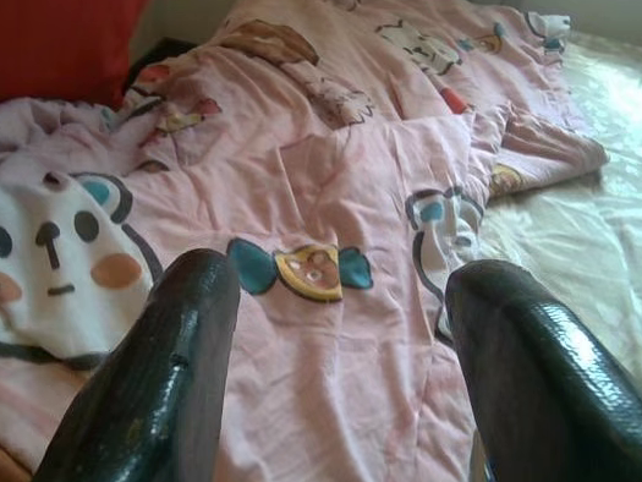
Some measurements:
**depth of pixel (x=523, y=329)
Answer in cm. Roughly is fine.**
That's 7 cm.

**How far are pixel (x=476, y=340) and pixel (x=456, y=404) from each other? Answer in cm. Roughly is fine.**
About 35 cm.

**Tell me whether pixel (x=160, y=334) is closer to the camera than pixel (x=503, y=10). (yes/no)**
yes

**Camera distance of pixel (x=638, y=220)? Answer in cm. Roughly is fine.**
I'd estimate 73 cm.

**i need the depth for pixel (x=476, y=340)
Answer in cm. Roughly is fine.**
Looks like 9 cm.

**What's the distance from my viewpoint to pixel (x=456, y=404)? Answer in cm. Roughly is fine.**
40 cm from the camera.

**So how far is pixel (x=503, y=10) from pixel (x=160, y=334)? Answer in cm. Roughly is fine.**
130 cm

